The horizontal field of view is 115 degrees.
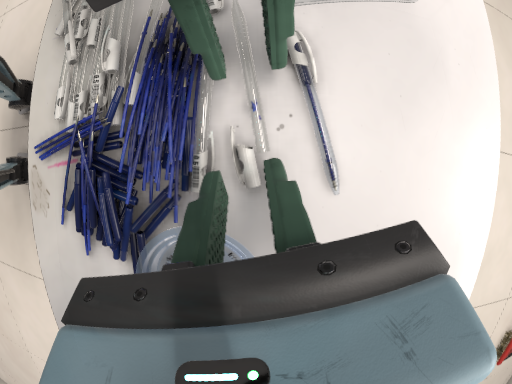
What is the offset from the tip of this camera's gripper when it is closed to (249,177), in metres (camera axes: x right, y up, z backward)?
(0.002, 0.003, -0.028)

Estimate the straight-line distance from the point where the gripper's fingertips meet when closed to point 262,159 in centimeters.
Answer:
4.2

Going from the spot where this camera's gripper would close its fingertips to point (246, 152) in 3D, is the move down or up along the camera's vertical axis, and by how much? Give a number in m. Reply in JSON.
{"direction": "up", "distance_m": 0.020}

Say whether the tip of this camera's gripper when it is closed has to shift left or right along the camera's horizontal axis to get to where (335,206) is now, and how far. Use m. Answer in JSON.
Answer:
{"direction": "right", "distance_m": 0.068}

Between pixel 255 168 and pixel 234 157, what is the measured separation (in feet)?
0.059

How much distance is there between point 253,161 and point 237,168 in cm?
1.4

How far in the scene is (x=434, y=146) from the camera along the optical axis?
0.593ft

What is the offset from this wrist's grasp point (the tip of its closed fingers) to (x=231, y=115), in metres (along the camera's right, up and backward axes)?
(-0.012, 0.050, -0.033)

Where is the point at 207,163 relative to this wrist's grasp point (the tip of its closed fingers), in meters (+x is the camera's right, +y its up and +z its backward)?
(-0.031, 0.014, -0.040)

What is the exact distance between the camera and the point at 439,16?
16.0 cm

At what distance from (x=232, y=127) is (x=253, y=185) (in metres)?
0.045

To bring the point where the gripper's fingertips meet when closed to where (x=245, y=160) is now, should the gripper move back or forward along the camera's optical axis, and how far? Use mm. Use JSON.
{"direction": "forward", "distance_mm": 27}

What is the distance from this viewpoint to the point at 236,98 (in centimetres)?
18.4

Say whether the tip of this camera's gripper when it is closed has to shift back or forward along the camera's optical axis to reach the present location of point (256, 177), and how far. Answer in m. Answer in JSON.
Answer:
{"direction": "forward", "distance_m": 0.030}

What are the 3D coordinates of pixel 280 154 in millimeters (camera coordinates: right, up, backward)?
(18, 28, -189)

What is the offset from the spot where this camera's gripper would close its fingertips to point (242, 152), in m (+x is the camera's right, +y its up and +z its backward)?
(-0.003, 0.020, -0.026)

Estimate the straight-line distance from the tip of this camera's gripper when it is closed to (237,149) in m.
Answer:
0.045

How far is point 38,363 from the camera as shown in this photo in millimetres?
710

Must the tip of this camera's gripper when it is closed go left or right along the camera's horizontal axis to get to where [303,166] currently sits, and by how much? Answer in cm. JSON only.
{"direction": "right", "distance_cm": 4.2}

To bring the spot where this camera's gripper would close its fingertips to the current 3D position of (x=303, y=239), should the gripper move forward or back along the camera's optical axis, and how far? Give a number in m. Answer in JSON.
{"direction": "back", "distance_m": 0.067}
